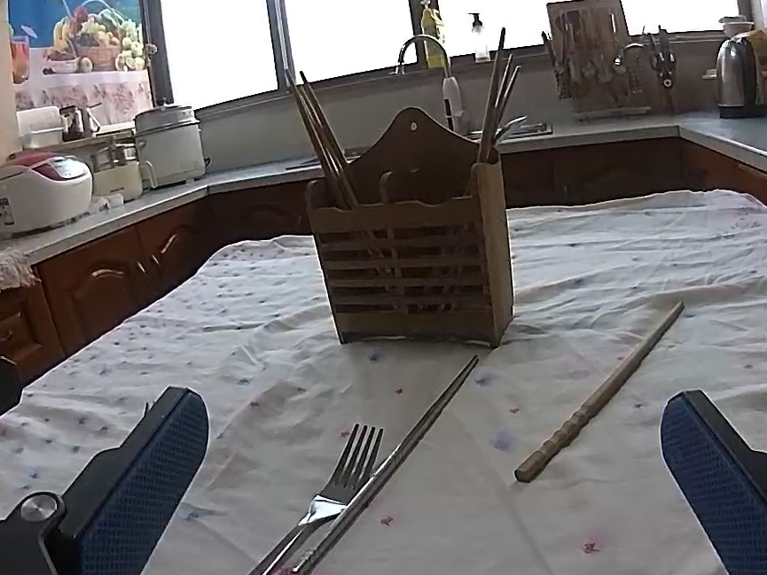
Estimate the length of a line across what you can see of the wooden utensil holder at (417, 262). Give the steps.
Physical size: about 19.1 cm
Edge pixels: (397, 115), (419, 339)
Apparent size = sqrt((419 - 397)^2 + (339 - 115)^2) = 225 px
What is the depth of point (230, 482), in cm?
27.6
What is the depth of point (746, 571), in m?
0.064
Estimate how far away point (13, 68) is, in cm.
150.2
